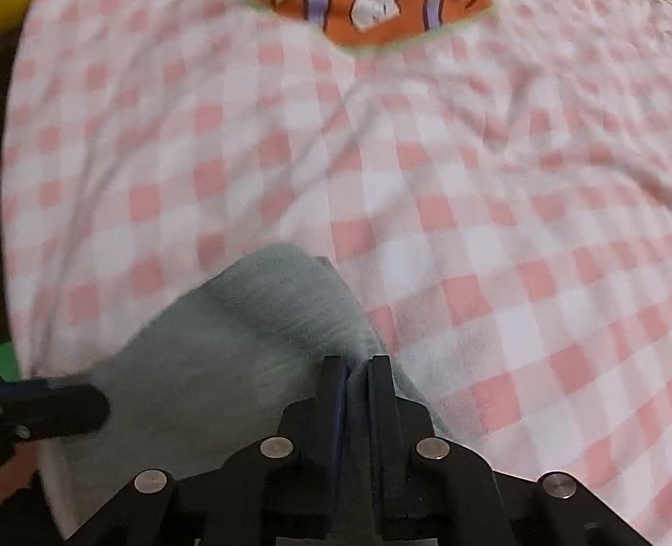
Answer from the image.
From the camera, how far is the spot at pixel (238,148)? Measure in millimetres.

~187 mm

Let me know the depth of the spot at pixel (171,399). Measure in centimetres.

~12.2 cm

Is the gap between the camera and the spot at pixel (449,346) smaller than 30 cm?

Yes

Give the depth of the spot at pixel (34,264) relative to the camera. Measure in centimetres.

~19.9 cm

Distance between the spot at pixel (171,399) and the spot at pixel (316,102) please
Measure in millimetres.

~158 mm

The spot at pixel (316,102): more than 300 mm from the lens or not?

No

